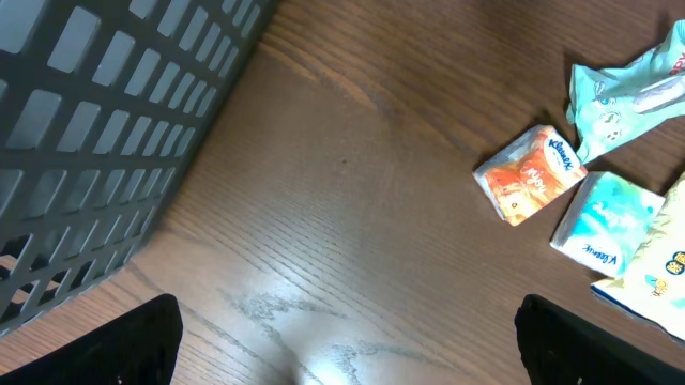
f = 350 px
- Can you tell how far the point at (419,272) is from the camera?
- approx. 316 millimeters
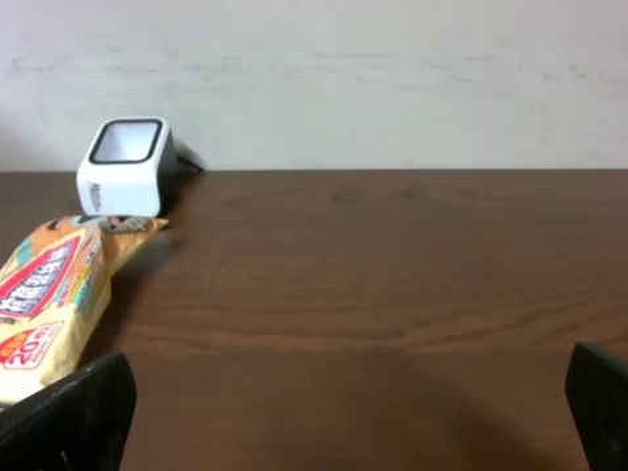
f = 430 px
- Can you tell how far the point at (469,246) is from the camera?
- approx. 424 millimeters
